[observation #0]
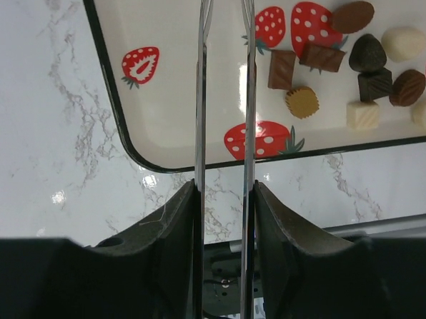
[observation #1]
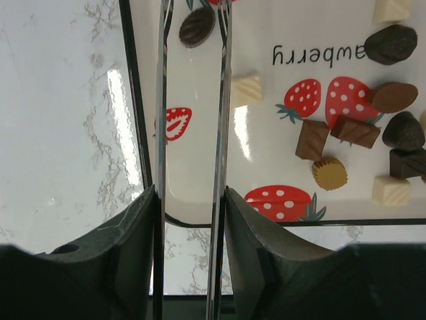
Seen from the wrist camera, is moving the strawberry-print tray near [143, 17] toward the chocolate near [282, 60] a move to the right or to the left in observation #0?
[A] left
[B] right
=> B
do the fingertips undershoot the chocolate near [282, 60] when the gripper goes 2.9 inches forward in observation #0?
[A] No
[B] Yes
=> B
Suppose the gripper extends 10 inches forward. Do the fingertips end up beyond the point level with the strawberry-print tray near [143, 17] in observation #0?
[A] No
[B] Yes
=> B
